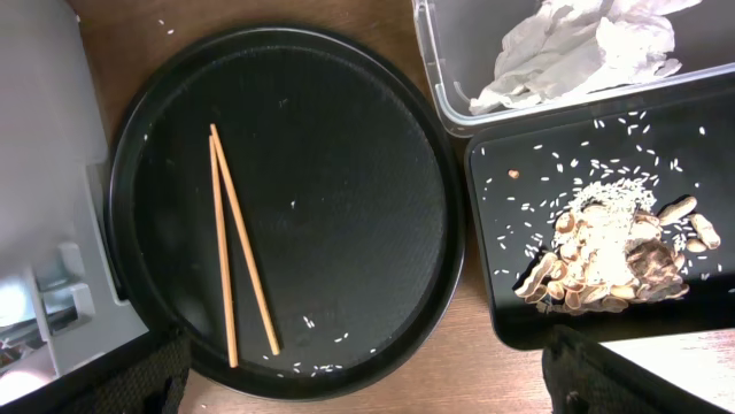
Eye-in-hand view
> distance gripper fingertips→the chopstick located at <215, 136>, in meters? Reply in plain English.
About 0.331 m straight-line.
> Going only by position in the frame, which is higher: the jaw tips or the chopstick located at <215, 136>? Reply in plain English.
The chopstick located at <215, 136> is higher in the frame.
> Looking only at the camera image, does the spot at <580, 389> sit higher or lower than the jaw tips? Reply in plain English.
The spot at <580, 389> is lower in the camera image.
